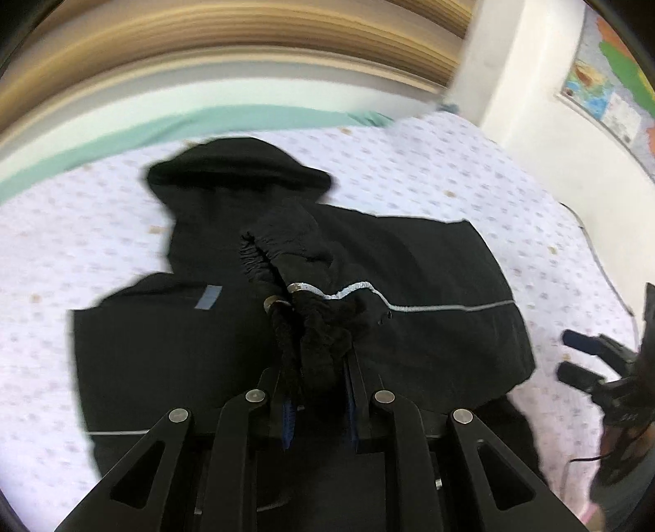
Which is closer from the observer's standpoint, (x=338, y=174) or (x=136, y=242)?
(x=136, y=242)

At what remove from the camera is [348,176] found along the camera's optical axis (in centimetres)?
51.6

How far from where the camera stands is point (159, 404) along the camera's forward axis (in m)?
0.20

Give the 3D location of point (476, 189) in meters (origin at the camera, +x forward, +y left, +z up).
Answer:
(0.476, -0.325, 0.171)

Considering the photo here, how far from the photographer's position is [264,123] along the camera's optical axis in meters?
0.53

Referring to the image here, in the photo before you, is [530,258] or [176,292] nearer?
[176,292]

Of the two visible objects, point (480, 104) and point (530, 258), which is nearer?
point (530, 258)

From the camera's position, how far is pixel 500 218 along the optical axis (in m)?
0.43

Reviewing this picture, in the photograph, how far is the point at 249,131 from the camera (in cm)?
50.7

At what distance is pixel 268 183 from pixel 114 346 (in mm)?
340

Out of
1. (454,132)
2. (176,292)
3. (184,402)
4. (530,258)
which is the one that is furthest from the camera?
(454,132)

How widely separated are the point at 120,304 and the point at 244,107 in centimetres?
53.7

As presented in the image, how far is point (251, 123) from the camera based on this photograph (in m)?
0.52

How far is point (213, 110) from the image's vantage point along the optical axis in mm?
502

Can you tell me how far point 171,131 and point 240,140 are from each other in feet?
0.68

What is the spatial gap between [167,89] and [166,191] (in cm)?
34.3

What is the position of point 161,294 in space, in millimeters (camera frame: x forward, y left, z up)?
(271, 208, -34)

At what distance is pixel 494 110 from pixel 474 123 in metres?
0.09

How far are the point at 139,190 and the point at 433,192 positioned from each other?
1.991ft

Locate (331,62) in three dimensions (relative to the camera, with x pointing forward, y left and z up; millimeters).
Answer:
(483, -11, 502)

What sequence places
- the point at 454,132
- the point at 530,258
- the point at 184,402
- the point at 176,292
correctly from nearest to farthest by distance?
1. the point at 184,402
2. the point at 176,292
3. the point at 530,258
4. the point at 454,132

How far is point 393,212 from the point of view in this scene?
0.49 metres

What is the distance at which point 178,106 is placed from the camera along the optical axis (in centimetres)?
46.1
